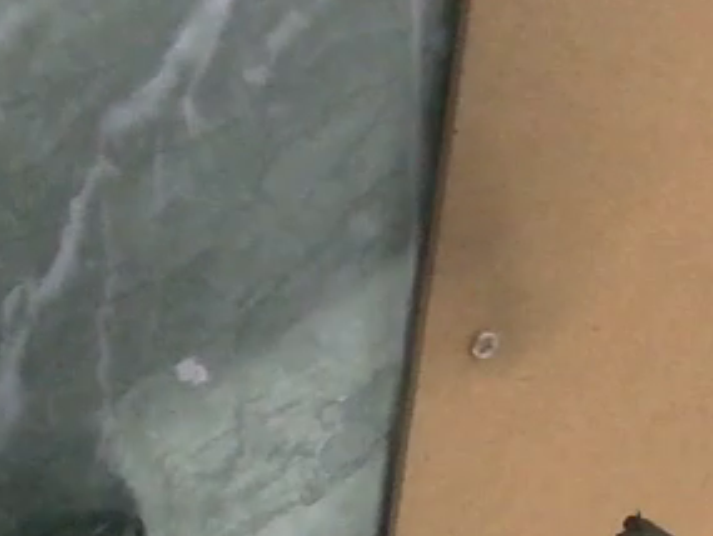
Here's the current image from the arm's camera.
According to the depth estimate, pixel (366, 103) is 5.7 in from the camera.
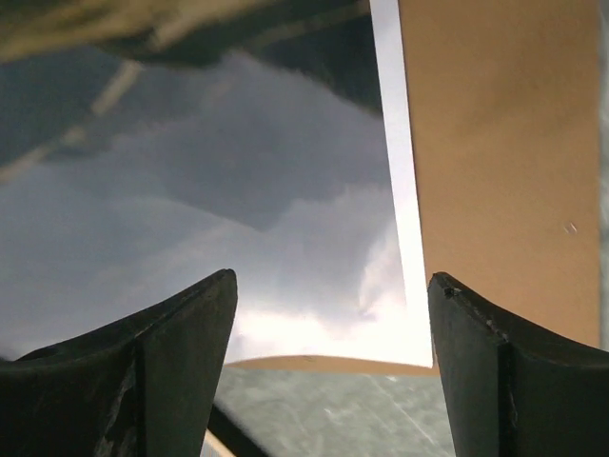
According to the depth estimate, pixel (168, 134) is 10.2 in from the camera.
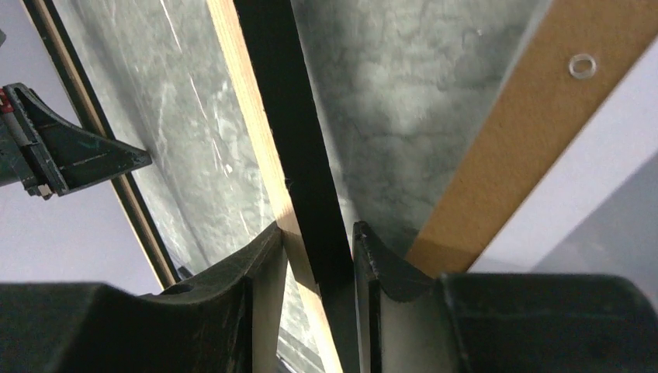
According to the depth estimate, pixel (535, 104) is 2.9 in from the camera.
